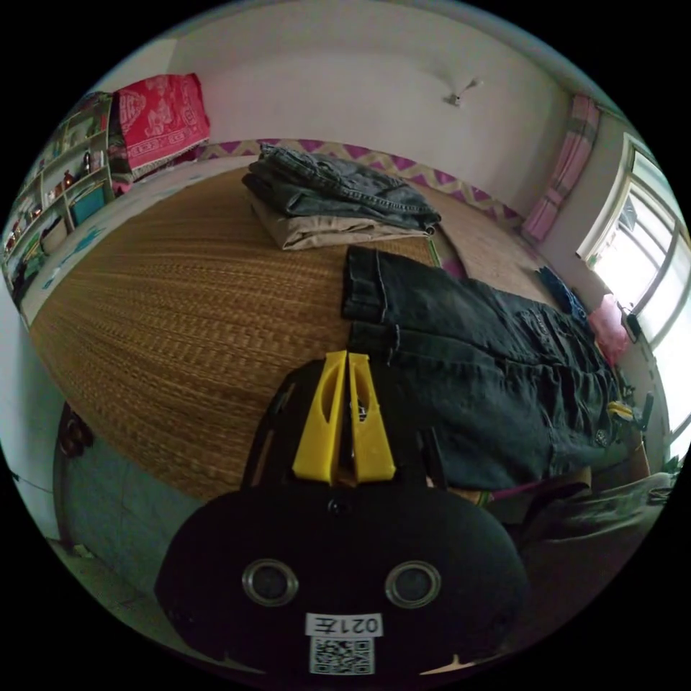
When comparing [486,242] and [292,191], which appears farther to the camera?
[486,242]

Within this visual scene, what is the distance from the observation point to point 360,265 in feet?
1.07

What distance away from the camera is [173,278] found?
0.26 metres

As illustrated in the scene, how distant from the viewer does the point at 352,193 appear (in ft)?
1.06

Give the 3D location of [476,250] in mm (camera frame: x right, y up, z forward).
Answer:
(480, 380, 626)

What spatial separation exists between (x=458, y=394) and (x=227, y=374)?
270mm

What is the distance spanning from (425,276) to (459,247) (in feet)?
1.26

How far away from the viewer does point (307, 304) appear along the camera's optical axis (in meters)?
0.27

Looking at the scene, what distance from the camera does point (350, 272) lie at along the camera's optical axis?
1.017ft

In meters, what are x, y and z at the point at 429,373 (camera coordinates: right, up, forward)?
(0.097, -0.026, 0.236)

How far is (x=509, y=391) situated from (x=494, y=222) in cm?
198.4

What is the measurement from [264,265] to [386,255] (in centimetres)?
21.8

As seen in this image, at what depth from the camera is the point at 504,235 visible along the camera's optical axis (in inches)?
44.08

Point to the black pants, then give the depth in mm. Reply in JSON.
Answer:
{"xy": [474, 359], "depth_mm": 265}

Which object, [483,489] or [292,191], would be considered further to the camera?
[292,191]

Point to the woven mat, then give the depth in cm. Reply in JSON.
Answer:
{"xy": [181, 301], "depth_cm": 23.3}

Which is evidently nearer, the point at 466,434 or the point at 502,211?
the point at 466,434

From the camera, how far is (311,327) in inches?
9.89

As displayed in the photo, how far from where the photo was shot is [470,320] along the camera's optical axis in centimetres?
32.8
